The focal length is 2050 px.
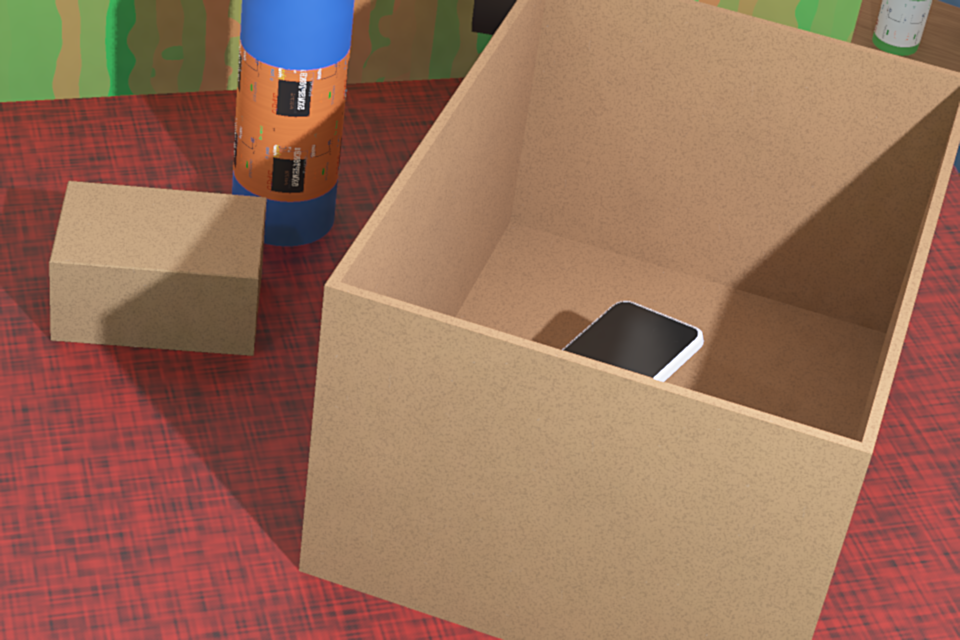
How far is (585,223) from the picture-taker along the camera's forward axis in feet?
4.943

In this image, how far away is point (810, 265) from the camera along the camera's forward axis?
1464 millimetres

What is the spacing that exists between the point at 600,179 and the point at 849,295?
197 millimetres

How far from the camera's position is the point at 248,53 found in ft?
4.567

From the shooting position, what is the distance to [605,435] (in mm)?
1092

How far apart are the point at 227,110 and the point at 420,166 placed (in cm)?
44.3

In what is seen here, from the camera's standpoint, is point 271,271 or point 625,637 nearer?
point 625,637

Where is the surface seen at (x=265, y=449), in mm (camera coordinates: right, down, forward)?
(-137, 83, 1311)

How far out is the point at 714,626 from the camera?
1147mm

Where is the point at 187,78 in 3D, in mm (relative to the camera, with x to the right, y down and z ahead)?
(-239, -197, 1671)

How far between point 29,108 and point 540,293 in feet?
1.407

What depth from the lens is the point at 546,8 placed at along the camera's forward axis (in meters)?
1.412

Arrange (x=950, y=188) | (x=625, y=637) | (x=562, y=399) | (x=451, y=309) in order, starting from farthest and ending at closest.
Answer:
1. (x=950, y=188)
2. (x=451, y=309)
3. (x=625, y=637)
4. (x=562, y=399)

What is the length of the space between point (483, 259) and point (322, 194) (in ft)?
0.407

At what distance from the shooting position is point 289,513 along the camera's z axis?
126.9cm

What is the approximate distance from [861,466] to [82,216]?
1.895 feet

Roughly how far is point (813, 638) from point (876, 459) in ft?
0.586

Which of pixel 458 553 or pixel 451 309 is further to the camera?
pixel 451 309

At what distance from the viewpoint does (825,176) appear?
1418 millimetres

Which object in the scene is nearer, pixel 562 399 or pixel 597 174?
pixel 562 399

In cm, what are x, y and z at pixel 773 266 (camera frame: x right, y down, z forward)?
(21.1, -3.9, 147.5)

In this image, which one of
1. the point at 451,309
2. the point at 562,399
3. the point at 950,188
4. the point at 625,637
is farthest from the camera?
the point at 950,188

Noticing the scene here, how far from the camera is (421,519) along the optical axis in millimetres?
1173
